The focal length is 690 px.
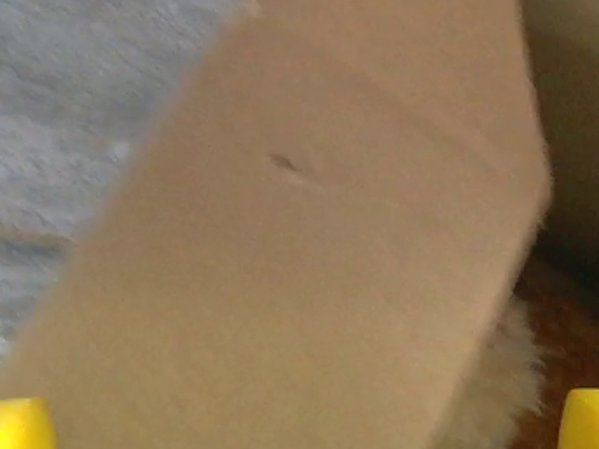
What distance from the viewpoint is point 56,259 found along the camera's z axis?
257 millimetres

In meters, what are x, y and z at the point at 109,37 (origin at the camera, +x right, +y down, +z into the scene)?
(-0.077, -0.076, 0.271)

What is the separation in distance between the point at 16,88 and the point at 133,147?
0.050 m

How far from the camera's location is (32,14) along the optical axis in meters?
0.263

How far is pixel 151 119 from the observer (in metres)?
0.273

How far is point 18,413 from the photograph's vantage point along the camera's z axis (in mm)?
86

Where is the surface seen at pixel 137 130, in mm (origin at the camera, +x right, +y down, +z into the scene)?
(-65, -38, 271)

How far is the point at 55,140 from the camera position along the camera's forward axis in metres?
0.261

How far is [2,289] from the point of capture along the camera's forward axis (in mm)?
250

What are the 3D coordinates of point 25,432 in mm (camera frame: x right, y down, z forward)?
(-34, 26, 87)

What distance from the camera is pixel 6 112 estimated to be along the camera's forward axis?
0.257 metres

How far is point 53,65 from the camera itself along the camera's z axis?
264mm

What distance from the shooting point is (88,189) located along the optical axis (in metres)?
0.263
